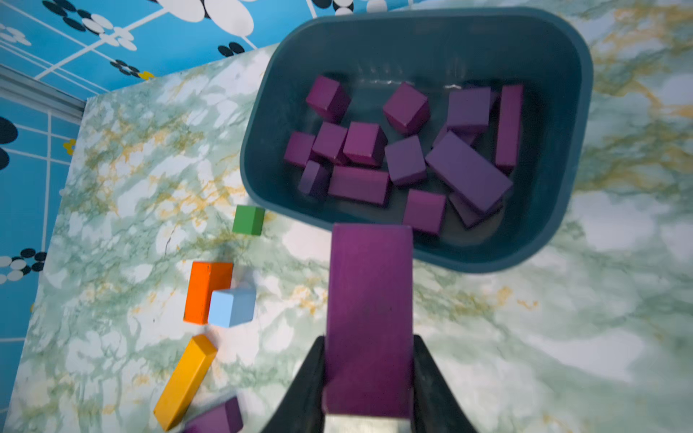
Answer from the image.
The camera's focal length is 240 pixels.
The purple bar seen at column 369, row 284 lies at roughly 3.3 inches from the camera.
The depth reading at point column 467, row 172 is 7.0 inches.
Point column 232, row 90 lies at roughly 12.9 inches from the camera.
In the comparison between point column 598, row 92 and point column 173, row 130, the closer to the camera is point column 598, row 92.
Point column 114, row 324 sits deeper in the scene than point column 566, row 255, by 5.9 inches.
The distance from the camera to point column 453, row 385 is 7.4 inches.
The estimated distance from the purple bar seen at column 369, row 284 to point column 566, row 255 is 7.0 inches.
